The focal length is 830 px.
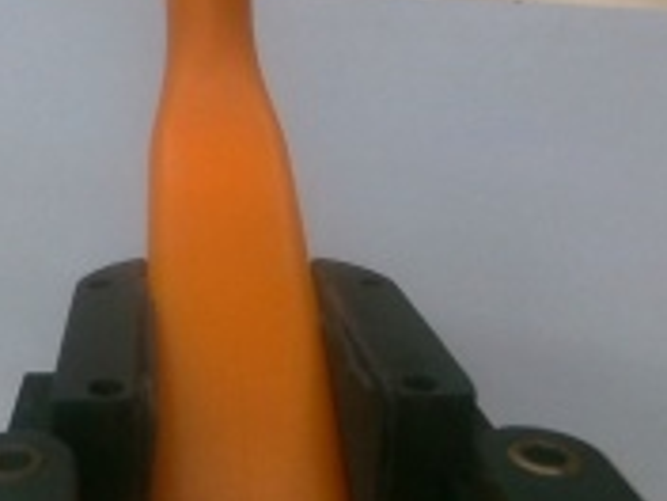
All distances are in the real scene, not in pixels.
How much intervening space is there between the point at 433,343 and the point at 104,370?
1.34 inches

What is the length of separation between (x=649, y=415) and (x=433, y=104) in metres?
0.131

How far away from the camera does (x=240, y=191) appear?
125 mm

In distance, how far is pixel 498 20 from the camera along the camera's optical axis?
0.336m

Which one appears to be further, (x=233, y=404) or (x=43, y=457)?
(x=233, y=404)

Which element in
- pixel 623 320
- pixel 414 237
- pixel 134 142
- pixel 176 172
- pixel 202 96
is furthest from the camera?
pixel 134 142

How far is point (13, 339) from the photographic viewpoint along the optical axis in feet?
0.689

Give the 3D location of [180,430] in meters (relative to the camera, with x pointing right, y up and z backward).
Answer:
(-0.016, -0.019, -0.086)

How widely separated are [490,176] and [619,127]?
4.8 cm

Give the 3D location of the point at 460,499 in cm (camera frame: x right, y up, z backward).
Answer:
(1.1, -2.2, -7.7)

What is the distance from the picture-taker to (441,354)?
86 mm

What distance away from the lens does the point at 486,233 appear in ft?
0.813

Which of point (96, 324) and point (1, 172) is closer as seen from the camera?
point (96, 324)

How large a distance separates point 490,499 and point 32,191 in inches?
8.66

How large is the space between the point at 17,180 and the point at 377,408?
215 millimetres

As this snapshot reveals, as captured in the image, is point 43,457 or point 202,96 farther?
point 202,96

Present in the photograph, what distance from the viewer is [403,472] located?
8.0 centimetres

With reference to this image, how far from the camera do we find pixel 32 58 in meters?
0.318

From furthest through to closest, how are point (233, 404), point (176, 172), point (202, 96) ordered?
point (202, 96)
point (176, 172)
point (233, 404)

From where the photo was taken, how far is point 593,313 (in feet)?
0.746

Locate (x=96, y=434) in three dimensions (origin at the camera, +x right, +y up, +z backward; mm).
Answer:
(-22, -17, -74)

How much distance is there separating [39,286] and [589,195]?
16.2cm

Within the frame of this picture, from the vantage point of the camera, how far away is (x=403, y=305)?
0.322ft
